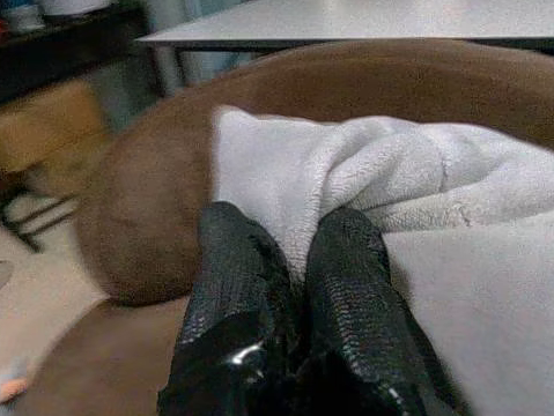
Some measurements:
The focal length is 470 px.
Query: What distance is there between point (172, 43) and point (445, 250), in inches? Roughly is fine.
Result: 39
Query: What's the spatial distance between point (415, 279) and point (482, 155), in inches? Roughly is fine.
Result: 2
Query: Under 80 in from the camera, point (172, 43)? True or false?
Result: true
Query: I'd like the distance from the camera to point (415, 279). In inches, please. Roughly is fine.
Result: 3
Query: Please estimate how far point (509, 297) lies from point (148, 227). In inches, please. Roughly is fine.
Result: 27
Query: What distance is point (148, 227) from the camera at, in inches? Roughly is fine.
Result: 28
